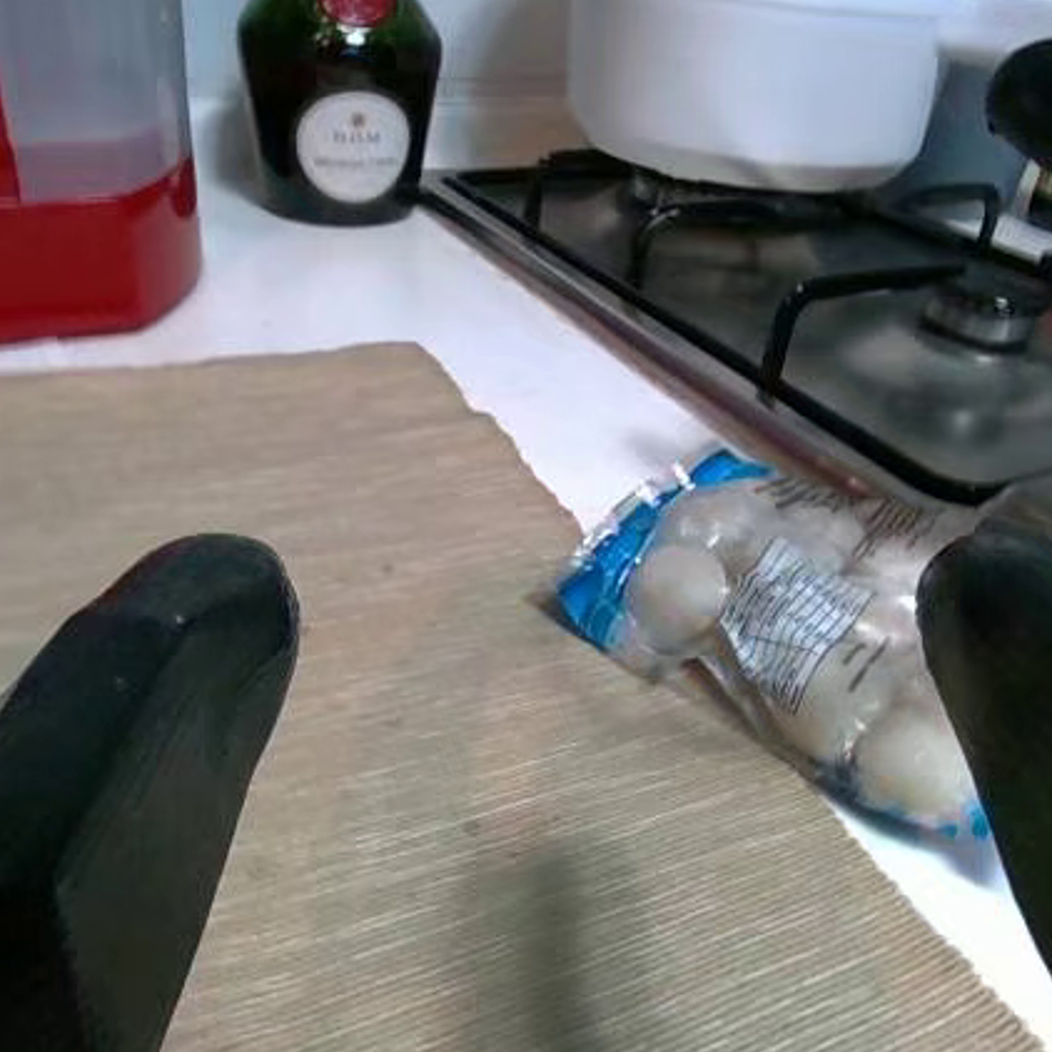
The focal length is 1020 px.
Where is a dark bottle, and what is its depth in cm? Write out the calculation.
Pixel: (342, 48)
Opposite edges: (243, 61), (439, 61)
Apparent size = 439 - 243 = 196 px
Physical size ≈ 9.7 cm
Depth = focal length · physical size / apparent size = 1020 · 9.7 / 196 = 50.5 cm
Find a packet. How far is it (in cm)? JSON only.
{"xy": [751, 572], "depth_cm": 24.6}
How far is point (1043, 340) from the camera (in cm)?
42.6
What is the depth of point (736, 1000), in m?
0.17
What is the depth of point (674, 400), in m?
0.38
